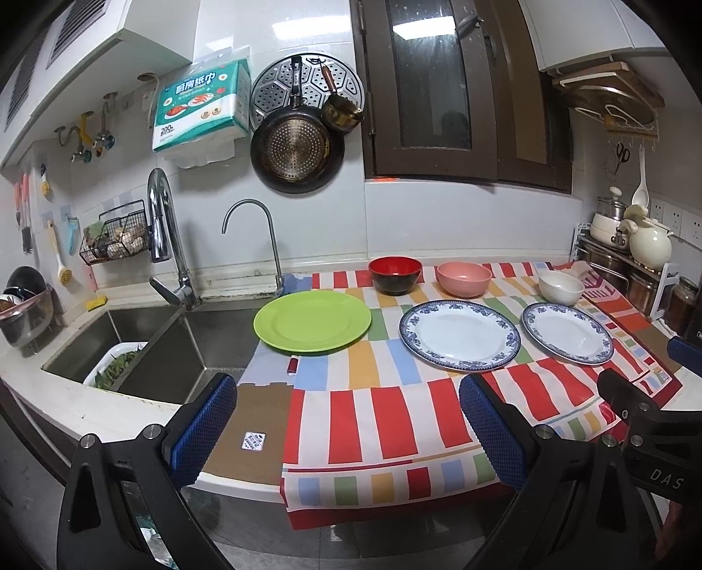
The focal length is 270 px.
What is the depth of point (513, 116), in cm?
54.0
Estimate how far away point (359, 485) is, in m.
0.210
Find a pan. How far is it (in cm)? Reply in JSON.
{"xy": [296, 155], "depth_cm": 51.6}
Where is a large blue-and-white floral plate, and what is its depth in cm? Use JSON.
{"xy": [456, 335], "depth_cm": 41.3}
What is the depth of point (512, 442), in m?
0.062
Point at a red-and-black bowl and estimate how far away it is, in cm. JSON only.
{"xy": [395, 279], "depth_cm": 51.6}
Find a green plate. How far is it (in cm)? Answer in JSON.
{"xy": [308, 321], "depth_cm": 47.9}
